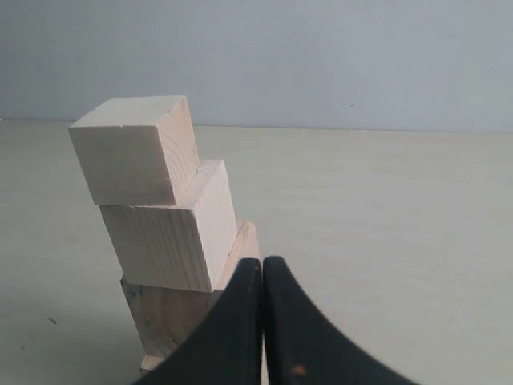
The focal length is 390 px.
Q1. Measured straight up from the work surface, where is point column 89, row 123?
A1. About 9.1 in

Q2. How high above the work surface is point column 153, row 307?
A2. About 4.9 in

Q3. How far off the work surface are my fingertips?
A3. About 7.8 in

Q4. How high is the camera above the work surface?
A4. About 11.3 in

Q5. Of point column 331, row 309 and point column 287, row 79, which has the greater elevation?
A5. Point column 287, row 79

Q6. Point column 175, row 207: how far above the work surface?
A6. About 7.6 in

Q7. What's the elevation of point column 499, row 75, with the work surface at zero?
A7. About 3.6 in

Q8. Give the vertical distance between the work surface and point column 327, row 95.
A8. About 2.5 in

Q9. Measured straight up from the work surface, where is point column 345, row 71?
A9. About 4.1 in

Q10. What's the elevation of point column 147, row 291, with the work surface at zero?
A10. About 5.4 in

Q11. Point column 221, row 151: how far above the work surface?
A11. About 0.0 in

